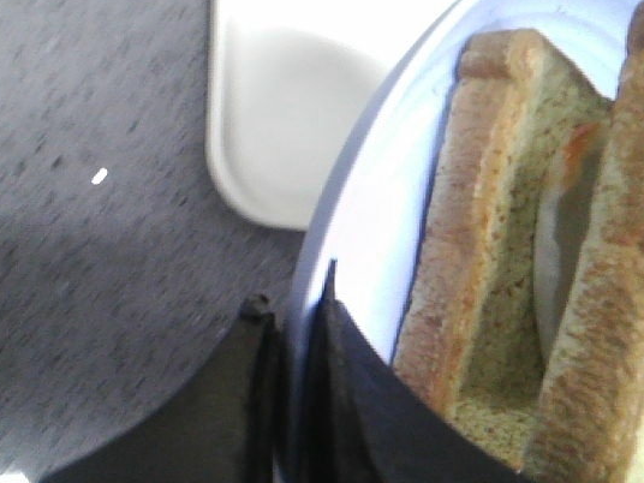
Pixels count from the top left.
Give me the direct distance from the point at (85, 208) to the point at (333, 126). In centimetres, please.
14.0 cm

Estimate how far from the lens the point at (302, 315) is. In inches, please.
4.4 in

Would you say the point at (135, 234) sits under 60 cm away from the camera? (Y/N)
Y

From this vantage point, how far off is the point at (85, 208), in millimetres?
227 mm

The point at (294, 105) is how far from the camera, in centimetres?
29.9 cm

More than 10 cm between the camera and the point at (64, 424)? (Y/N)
Y

